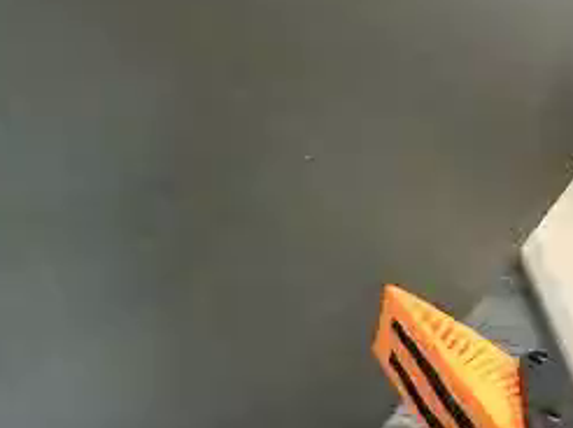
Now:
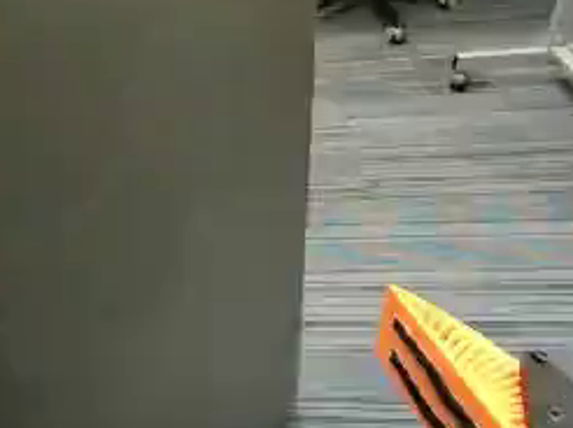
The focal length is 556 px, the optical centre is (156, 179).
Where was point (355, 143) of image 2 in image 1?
hidden
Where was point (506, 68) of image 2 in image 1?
hidden
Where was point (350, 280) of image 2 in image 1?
hidden
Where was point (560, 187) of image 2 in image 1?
hidden
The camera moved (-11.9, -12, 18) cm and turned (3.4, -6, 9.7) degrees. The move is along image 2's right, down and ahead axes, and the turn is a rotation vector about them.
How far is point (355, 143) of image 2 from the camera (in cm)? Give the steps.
Match in image 1: hidden, so can't triangulate
Depth by eye ≈ 162.1 cm
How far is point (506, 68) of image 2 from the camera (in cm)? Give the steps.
Match in image 1: hidden, so can't triangulate
Depth by eye ≈ 179.2 cm
